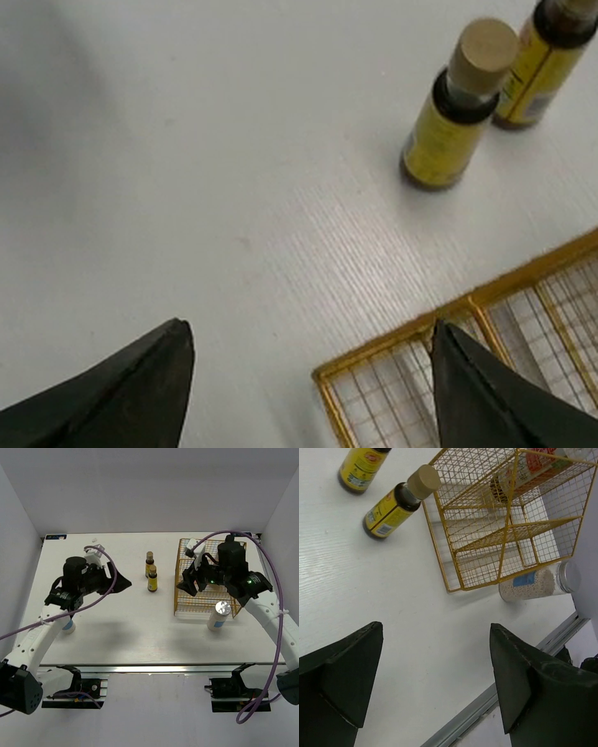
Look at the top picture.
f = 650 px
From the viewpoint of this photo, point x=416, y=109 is 45.1 centimetres away.
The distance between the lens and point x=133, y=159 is 44.6 centimetres.
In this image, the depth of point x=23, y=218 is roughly 43.7 centimetres.
